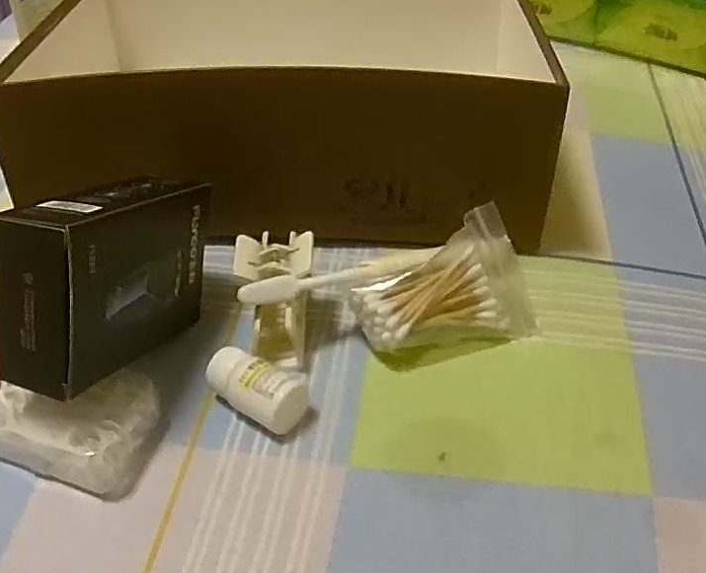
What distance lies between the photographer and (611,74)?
673mm

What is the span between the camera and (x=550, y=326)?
0.414m

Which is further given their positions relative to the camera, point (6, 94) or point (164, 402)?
point (6, 94)

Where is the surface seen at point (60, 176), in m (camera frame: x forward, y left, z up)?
(0.436, 0.180, 0.074)

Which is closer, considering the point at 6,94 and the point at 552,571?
the point at 552,571

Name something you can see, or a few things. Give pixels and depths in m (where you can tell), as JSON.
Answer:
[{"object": "clip", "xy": [277, 322], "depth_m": 0.371}, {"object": "black rectangular carton", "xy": [100, 288], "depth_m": 0.306}, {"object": "clear plastic floss-pick box", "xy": [75, 436]}, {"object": "brown open cardboard box", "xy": [273, 155], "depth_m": 0.425}, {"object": "small bottle", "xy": [263, 392], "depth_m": 0.339}, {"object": "table", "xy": [460, 530], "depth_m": 0.312}]

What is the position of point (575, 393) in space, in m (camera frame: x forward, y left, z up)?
(0.376, -0.118, -0.053)

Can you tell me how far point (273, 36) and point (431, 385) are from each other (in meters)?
0.379

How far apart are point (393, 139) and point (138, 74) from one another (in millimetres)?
146

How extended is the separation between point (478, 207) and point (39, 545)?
0.283 m

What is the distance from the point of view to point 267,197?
0.445m

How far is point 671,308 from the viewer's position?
0.429 metres

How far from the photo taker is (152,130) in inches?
16.31

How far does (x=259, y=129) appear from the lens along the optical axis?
41.2cm

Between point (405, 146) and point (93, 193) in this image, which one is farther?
point (405, 146)

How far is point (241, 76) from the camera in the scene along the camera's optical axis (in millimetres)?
390

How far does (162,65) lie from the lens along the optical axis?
64.0 cm

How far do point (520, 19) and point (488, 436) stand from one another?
316 millimetres
